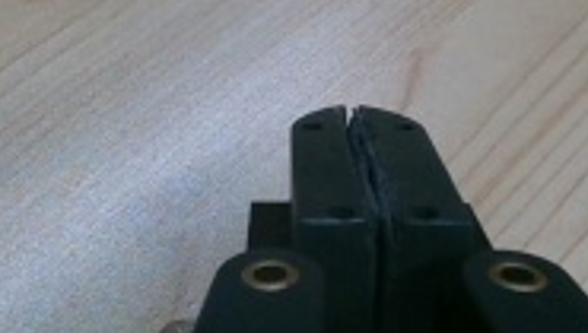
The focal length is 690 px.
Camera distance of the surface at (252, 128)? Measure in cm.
It's about 13.6 cm away.
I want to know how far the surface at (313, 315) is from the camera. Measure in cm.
It's 6.8 cm away.
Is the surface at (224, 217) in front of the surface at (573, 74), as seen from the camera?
yes
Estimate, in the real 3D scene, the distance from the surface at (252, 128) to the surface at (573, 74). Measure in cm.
That's roughly 7.5 cm.
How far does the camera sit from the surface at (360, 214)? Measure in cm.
It's about 8.2 cm away.
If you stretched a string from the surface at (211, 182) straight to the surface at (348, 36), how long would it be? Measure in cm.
Around 4.5 cm.
